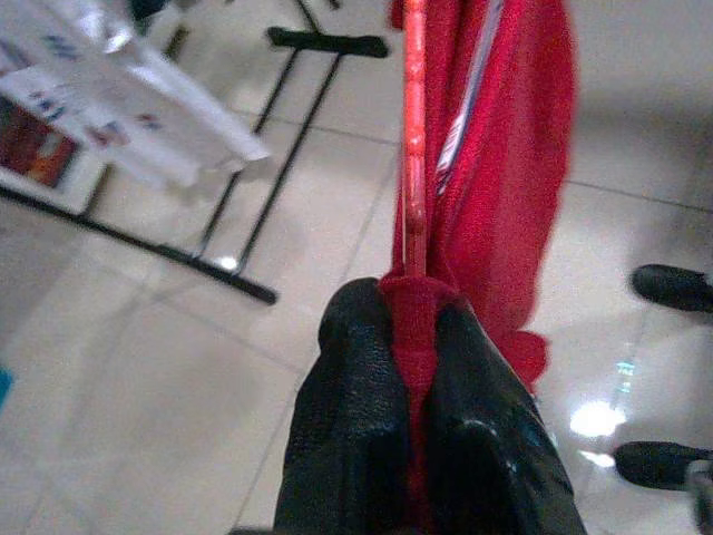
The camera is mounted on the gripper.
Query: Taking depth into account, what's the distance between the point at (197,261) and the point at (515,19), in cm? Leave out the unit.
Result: 99.7
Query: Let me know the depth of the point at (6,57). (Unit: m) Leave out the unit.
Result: 0.639
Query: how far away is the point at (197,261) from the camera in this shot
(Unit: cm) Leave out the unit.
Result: 101.7
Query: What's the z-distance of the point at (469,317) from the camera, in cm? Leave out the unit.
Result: 7.4
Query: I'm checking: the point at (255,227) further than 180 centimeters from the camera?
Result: no
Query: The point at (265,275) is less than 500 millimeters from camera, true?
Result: no
